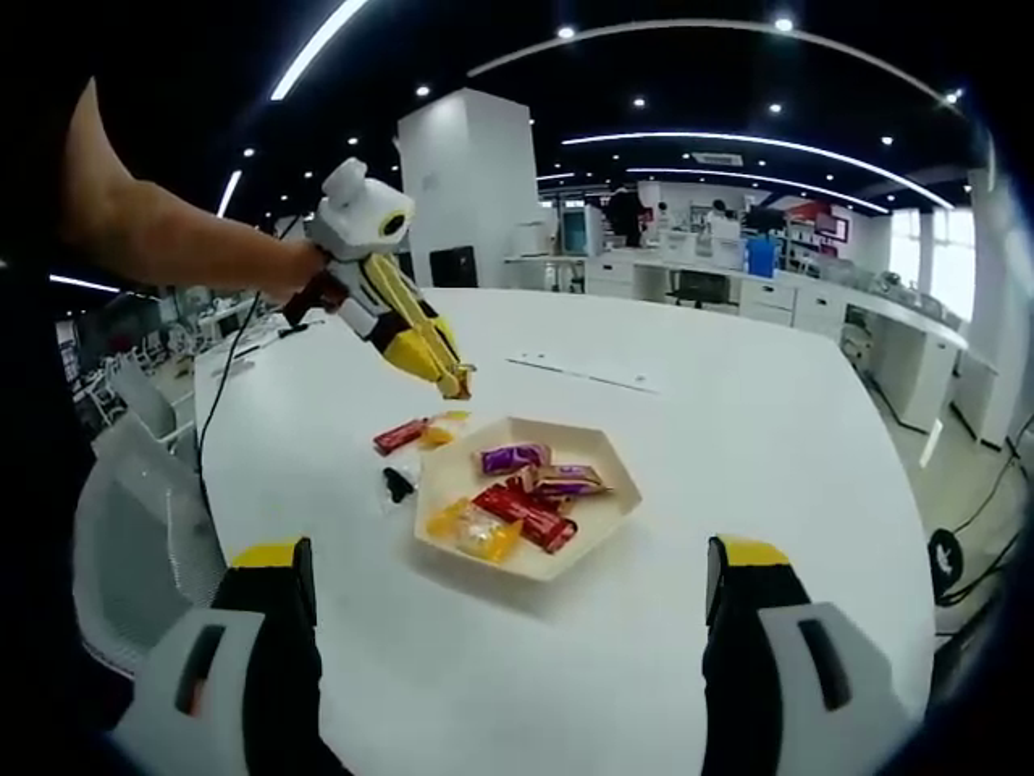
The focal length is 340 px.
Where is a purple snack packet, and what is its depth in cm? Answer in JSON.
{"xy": [504, 459], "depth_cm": 34.8}
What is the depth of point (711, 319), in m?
0.842
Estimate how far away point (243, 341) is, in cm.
116.3
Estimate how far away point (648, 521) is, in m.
0.281
